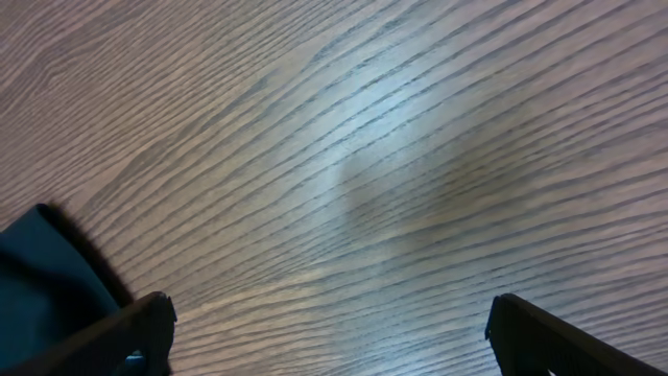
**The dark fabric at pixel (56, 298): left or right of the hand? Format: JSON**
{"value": "left"}

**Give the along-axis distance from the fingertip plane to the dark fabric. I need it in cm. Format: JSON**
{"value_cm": 14.3}

